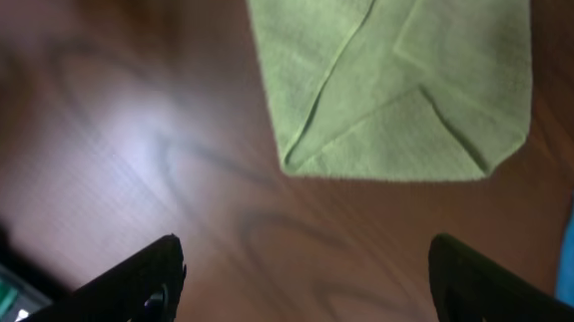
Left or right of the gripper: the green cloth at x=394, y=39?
I'd say right.

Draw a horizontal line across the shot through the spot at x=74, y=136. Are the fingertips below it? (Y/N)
Y.

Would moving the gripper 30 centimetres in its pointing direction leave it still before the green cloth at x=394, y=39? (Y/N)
N

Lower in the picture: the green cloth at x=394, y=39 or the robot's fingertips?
In the picture, the robot's fingertips appear lower than the green cloth at x=394, y=39.

